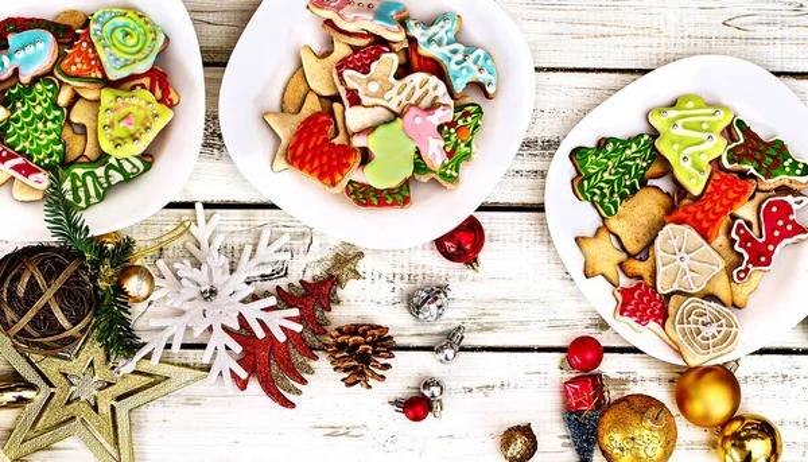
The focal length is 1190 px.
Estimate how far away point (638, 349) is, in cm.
96.2
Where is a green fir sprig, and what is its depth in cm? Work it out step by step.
Pixel: (100, 272)
Edges: (53, 174), (133, 354)
Size in pixels = √((133 − 53)² + (354 − 174)²) = 197 px
True size ≈ 14.7 cm
Distance = focal length × true size ÷ size in pixels = 1190 × 14.7 ÷ 197 = 88.8 cm
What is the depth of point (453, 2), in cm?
90.9
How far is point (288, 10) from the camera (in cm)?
90.1
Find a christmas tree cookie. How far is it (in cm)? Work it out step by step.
Pixel: (691, 139)
Edges: (690, 94), (694, 194)
Size in pixels = √((694 − 690)² + (194 − 94)²) = 100 px
True size ≈ 7.7 cm
Distance = focal length × true size ÷ size in pixels = 1190 × 7.7 ÷ 100 = 91.6 cm
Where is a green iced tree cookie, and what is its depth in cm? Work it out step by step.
Pixel: (612, 171)
Edges: (579, 197), (652, 138)
Size in pixels = √((652 − 579)² + (197 − 138)²) = 94 px
True size ≈ 7.3 cm
Distance = focal length × true size ÷ size in pixels = 1190 × 7.3 ÷ 94 = 92.4 cm
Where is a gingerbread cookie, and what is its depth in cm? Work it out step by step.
Pixel: (396, 88)
Edges: (342, 76), (450, 97)
Size in pixels = √((450 − 342)² + (97 − 76)²) = 110 px
True size ≈ 8.2 cm
Distance = focal length × true size ÷ size in pixels = 1190 × 8.2 ÷ 110 = 88.7 cm
